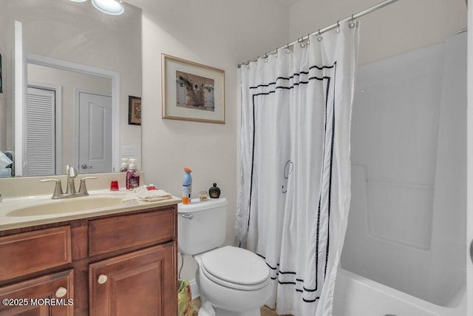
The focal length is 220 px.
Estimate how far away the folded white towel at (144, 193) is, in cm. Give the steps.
Opposite edges: (122, 198), (172, 198)
True size ≈ 25.2 cm
Size in pixels = 172 - 122 = 50 px
Depth = focal length * true size / size in pixels = 220 * 25.2 / 50 = 110.9 cm
